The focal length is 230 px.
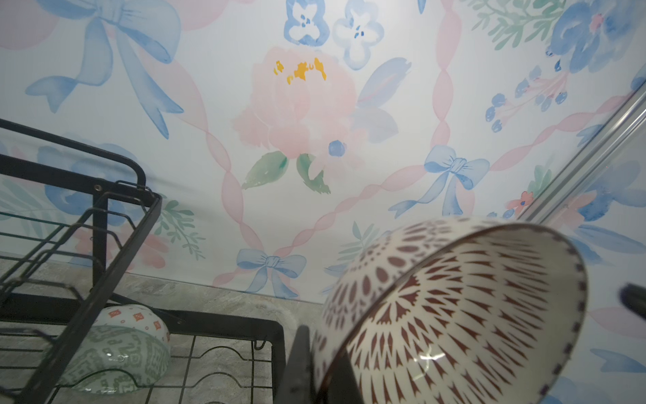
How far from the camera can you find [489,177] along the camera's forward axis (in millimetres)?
480

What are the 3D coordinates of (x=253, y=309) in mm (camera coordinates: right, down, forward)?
(-141, 202, 451)

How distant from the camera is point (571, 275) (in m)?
0.088

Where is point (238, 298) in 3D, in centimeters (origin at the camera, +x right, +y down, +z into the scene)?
(-17.2, 18.3, 45.6)

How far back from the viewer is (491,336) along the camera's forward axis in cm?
11.7

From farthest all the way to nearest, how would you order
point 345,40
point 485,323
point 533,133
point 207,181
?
point 533,133 > point 207,181 > point 345,40 > point 485,323

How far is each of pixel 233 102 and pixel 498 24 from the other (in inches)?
15.94

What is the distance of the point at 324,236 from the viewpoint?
472 mm

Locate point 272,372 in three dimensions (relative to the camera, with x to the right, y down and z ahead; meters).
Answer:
(-0.077, 0.245, 0.345)

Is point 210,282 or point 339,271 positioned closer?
point 210,282

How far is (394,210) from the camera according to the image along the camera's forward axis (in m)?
0.476

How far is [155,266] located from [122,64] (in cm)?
31.6

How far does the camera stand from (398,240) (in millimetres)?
73

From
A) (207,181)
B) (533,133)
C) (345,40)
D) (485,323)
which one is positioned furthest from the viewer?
(533,133)

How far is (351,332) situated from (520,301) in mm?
97

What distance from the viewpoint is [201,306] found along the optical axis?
41.1cm

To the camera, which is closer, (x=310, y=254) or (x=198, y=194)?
(x=198, y=194)

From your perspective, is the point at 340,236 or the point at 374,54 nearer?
the point at 374,54

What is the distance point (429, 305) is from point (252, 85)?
32.8 cm

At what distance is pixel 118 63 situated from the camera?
28.3 centimetres

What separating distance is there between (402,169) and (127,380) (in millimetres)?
498

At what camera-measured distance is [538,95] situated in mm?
414

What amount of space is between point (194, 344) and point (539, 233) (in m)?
0.419
